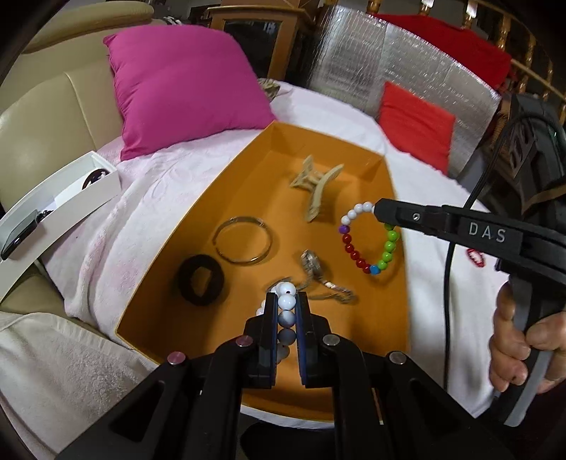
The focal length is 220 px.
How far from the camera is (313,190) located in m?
0.281

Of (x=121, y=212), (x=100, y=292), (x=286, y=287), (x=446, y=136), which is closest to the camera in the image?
(x=286, y=287)

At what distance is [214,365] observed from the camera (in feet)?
0.207

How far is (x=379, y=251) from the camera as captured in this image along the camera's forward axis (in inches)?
9.48

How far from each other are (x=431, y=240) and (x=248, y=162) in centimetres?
32.0

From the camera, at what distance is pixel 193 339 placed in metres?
0.158

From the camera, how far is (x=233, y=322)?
17.4 cm

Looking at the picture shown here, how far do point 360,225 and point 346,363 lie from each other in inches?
9.36

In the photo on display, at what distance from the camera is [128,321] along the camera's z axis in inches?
4.46

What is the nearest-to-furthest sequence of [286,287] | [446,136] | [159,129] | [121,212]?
[286,287]
[121,212]
[159,129]
[446,136]

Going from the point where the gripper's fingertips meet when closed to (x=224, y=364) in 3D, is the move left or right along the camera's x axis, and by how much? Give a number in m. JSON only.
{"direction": "left", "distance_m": 0.020}

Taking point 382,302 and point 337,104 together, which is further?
point 337,104

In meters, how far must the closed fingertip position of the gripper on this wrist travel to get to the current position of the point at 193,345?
0.093

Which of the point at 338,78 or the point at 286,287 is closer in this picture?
the point at 286,287

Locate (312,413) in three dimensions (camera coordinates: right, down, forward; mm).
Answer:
(21, 122, 119)

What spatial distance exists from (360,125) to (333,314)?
0.609 m

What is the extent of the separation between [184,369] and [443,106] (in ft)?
4.227

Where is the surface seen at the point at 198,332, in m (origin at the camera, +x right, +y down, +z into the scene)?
(-0.070, 0.076, 0.162)

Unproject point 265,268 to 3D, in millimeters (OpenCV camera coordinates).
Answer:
(-17, 26, 212)

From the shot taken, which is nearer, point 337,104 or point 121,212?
point 121,212

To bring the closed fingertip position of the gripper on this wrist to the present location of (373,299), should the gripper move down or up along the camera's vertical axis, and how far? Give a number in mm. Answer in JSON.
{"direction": "down", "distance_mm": 25}

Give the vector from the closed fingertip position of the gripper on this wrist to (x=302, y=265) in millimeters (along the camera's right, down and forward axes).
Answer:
(21, -11, 91)

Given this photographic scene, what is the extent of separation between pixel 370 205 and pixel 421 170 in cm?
59.2

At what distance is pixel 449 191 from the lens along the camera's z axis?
527 millimetres

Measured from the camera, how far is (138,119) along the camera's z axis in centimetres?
27.0

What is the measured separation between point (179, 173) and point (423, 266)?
0.384 m

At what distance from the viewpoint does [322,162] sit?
35.7 centimetres
